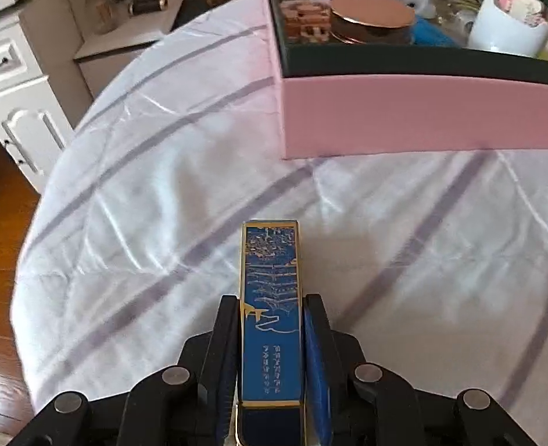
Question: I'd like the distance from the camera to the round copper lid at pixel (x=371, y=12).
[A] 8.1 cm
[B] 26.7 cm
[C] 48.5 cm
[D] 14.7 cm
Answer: D

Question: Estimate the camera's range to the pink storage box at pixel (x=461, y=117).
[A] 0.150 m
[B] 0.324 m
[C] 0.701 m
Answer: A

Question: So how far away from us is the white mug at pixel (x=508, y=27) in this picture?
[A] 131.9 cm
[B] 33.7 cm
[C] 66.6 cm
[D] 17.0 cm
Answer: D

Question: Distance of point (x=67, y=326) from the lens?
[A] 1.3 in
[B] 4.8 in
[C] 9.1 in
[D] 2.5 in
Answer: B

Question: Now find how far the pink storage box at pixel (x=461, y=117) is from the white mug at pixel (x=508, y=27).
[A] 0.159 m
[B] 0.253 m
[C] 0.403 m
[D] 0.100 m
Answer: D

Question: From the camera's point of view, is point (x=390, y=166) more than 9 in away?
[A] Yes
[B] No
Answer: B

